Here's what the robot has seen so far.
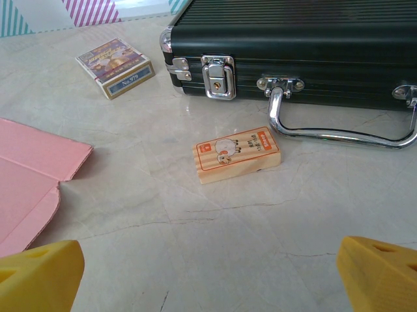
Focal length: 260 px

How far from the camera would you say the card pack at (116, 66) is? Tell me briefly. About 10.9 inches from the camera.
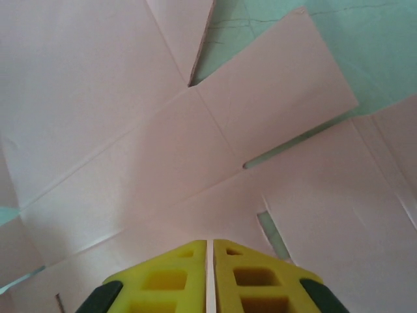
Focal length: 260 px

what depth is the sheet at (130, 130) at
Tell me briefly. I'd say 4.9 inches.
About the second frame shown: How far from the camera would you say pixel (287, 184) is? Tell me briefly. I'd say 3.8 inches.
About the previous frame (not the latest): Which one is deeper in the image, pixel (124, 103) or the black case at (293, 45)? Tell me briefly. It's pixel (124, 103).
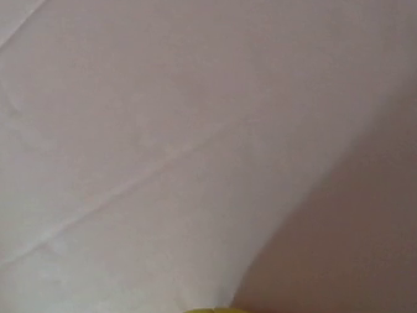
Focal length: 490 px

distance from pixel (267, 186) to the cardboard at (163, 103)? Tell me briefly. approx 1.0 inches
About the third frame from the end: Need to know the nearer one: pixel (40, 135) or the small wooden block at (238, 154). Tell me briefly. That would be the small wooden block at (238, 154).
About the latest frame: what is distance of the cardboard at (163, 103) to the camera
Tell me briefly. The camera is 3.7 inches from the cardboard at (163, 103).
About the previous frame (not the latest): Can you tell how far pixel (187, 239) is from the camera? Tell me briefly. Its depth is about 4.6 inches.
